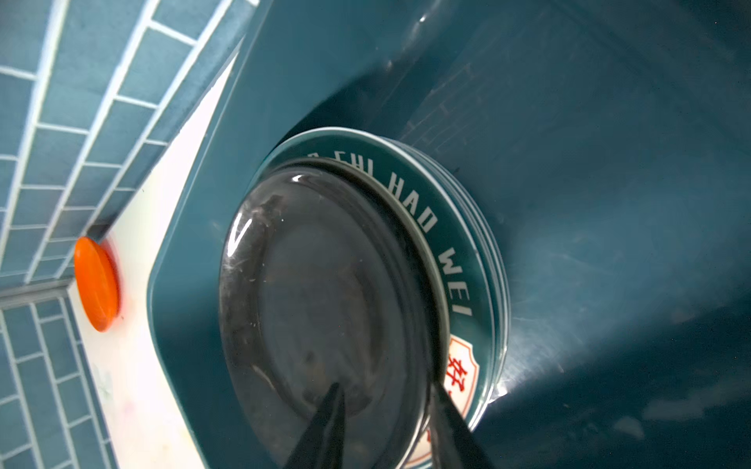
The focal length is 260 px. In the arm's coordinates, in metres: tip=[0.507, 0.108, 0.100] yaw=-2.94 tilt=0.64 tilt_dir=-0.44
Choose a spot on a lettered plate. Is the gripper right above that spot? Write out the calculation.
Lettered plate: at (450, 243)
Spot straight below the gripper: (391, 381)
Error right in the image ≈ 0.015 m
Error up in the image ≈ 0.049 m
Image right, in the arm's axes = (cos(yaw), sin(yaw)) = (cos(-2.94), sin(-2.94)) = (-0.980, -0.200)
Image up, in the arm's axes = (-sin(yaw), cos(yaw)) = (0.200, -0.980)
Move = error right × image right + error up × image up = 0.015 × (-0.980, -0.200) + 0.049 × (0.200, -0.980) = (-0.005, -0.051) m
Goal = tip + move = (0.507, 0.108) + (-0.005, -0.051) = (0.502, 0.057) m
Length of the move = √((-0.005)² + (-0.051)²) = 0.051 m
Lined up (within 0.02 m)? 0.051 ≥ 0.02, so no
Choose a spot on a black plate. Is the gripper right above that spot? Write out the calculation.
Black plate: at (326, 291)
Spot straight below the gripper: (391, 381)
Error right in the image ≈ -0.035 m
Error up in the image ≈ 0.029 m
Image right, in the arm's axes = (cos(yaw), sin(yaw)) = (cos(-2.94), sin(-2.94)) = (-0.980, -0.200)
Image up, in the arm's axes = (-sin(yaw), cos(yaw)) = (0.200, -0.980)
Move = error right × image right + error up × image up = -0.035 × (-0.980, -0.200) + 0.029 × (0.200, -0.980) = (0.040, -0.021) m
Goal = tip + move = (0.507, 0.108) + (0.040, -0.021) = (0.547, 0.087) m
Length of the move = √(0.040² + (-0.021)²) = 0.045 m
Lined up (within 0.02 m)? 0.045 ≥ 0.02, so no
